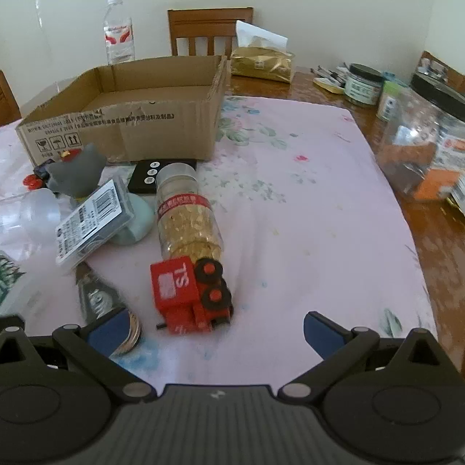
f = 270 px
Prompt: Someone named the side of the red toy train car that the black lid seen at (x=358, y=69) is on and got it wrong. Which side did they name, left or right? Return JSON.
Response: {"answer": "left"}

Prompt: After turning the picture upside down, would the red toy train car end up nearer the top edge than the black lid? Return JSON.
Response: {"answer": "yes"}

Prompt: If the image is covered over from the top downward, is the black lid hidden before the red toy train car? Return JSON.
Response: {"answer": "yes"}

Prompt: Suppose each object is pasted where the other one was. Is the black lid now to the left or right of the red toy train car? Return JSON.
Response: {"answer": "left"}

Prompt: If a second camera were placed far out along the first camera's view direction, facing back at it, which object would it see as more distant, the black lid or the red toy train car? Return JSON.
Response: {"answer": "the red toy train car"}

